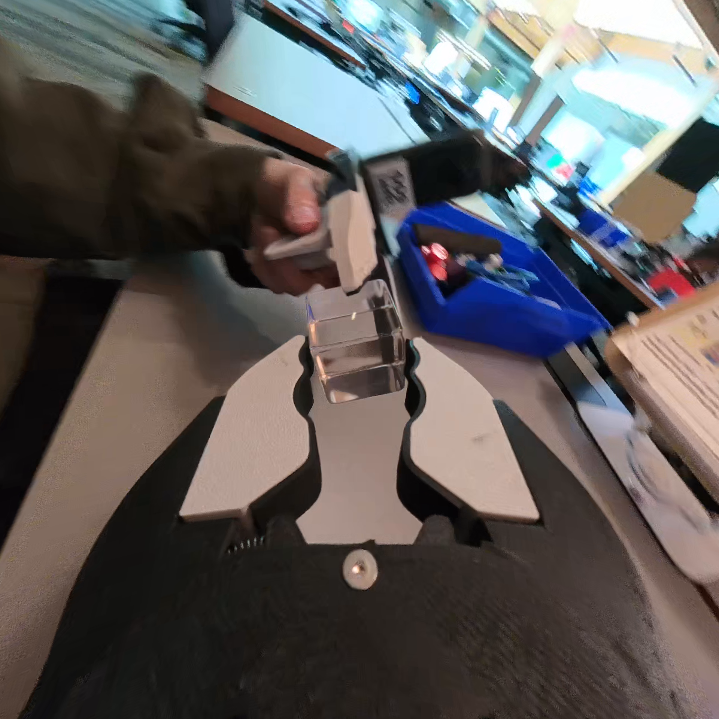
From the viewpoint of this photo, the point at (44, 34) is 191.5cm away.
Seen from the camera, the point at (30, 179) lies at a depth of 21.6cm.
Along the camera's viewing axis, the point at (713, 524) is 38.8cm out.
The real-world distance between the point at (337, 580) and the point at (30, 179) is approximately 33.0cm.
